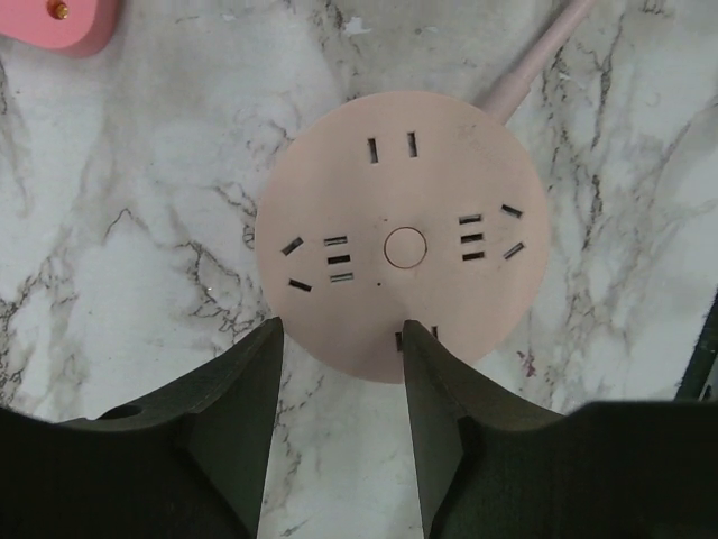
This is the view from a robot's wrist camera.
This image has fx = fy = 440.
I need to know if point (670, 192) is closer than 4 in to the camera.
No

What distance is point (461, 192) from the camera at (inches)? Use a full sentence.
In this image, the depth of point (461, 192) is roughly 5.6 in.

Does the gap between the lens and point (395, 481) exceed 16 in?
No

